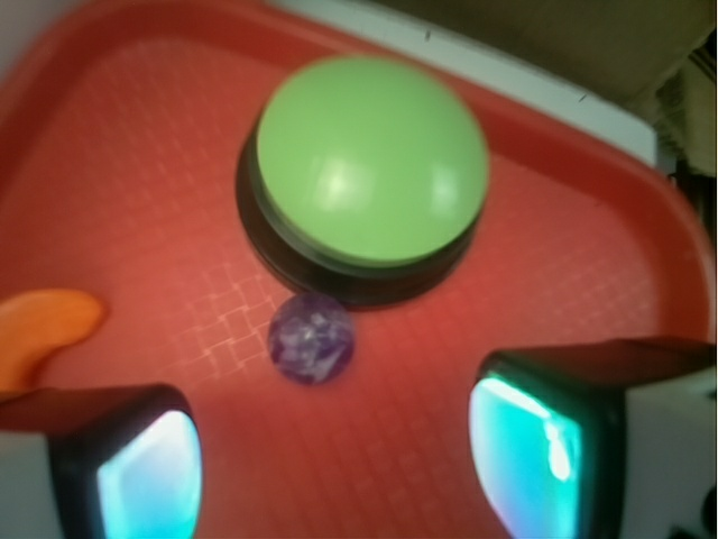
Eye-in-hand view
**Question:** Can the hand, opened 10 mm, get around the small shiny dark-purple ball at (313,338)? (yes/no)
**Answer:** No.

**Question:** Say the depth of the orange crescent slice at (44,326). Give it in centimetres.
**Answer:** Maybe 10.8 cm.

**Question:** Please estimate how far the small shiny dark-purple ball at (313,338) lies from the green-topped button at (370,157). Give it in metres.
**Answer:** About 0.053 m, straight-line.

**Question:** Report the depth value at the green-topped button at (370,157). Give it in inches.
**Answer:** 4.1 in or so.

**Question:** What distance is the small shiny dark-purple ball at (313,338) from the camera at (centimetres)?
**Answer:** Maybe 10.0 cm.

